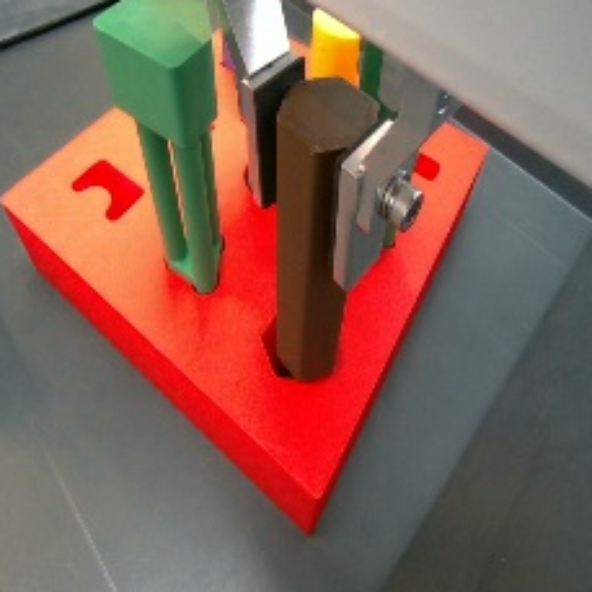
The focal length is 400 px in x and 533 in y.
1. How much is the distance from the spot at pixel (115, 58) to the spot at pixel (497, 283) in inches?
10.6 in
2. Range to the spot at pixel (350, 378) in inches?
7.8 in
3. farther from camera: the spot at pixel (177, 526) or the spot at pixel (115, 58)?
The spot at pixel (177, 526)
4. Camera distance of the spot at pixel (40, 370) in inches?
9.6 in
5. quick q: the spot at pixel (24, 73) farther from cam than the spot at pixel (497, 283)? (yes/no)
Yes
